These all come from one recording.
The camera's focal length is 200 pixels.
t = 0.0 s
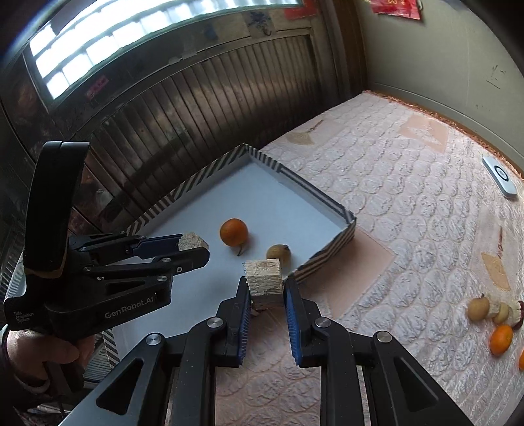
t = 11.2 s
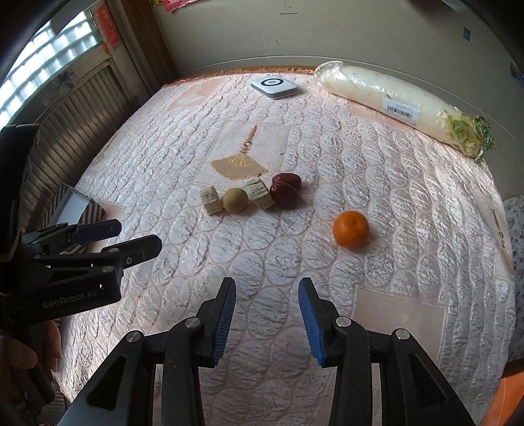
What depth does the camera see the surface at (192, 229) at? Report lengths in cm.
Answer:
20.2
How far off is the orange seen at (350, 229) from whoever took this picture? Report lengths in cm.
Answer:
15.1
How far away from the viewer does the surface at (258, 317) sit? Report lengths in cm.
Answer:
15.4
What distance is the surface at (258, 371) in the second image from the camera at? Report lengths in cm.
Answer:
13.3
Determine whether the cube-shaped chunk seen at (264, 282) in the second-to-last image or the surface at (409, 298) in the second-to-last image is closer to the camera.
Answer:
cube-shaped chunk seen at (264, 282) in the second-to-last image
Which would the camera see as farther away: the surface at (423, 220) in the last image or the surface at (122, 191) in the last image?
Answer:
surface at (122, 191) in the last image
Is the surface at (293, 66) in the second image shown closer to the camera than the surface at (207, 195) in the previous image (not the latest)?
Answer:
no
